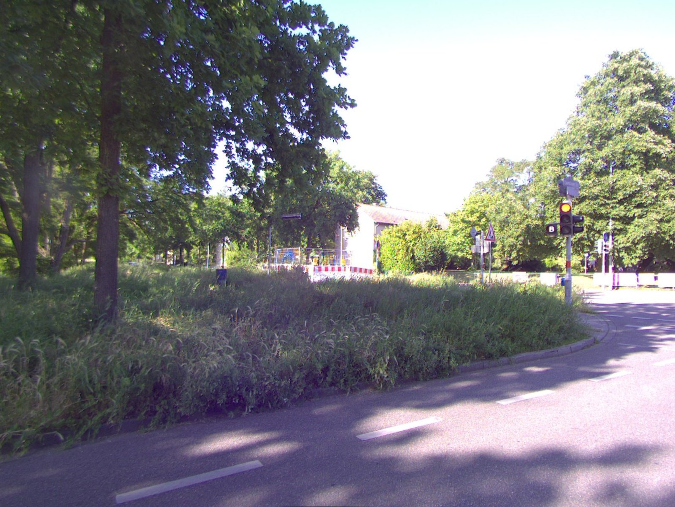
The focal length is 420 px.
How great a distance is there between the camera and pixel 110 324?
5.31m

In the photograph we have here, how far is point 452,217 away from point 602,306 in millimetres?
27754

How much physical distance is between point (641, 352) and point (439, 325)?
148 inches

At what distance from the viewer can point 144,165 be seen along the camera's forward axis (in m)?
7.60

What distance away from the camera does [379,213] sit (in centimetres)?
6096

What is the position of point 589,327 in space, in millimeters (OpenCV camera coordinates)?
(5947, 1674, 9938)

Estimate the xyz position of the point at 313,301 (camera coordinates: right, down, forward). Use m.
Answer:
(-0.51, 0.97, 8.66)

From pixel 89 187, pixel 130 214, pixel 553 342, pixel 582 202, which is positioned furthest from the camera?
pixel 130 214

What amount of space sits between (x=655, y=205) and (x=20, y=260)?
32983 mm

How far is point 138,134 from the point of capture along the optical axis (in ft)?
17.6

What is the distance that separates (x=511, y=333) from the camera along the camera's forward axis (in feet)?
24.4

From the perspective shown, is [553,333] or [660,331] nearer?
[553,333]

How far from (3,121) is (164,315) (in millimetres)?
4649

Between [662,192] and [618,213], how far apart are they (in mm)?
2821

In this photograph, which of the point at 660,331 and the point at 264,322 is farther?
the point at 660,331

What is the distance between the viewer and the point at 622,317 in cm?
1207

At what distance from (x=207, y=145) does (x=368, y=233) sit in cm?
5303

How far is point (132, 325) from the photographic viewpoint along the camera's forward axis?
20.0ft

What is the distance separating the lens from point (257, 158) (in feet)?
26.0

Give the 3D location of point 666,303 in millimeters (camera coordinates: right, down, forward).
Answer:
(12980, 1879, 16693)

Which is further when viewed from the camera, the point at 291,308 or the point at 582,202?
the point at 582,202

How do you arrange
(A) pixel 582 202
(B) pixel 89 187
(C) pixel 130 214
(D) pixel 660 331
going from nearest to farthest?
(B) pixel 89 187 < (D) pixel 660 331 < (A) pixel 582 202 < (C) pixel 130 214

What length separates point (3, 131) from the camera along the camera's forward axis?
23.6ft
